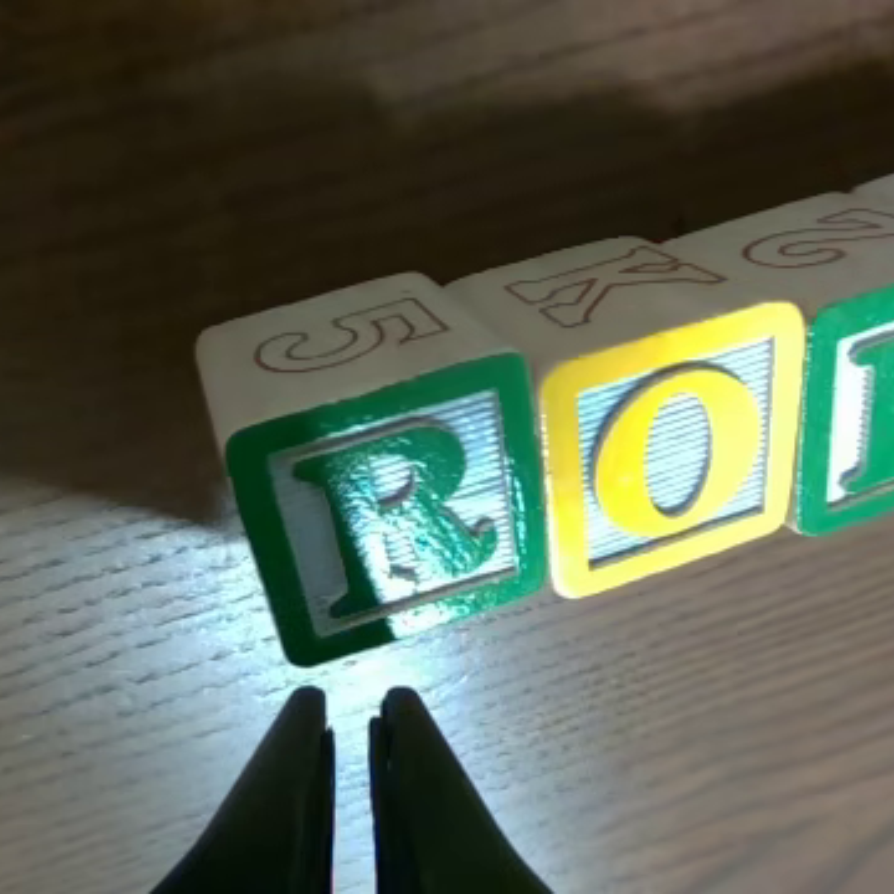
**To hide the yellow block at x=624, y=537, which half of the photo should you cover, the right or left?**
Right.

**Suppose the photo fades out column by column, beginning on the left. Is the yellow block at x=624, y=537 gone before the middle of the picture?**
No.

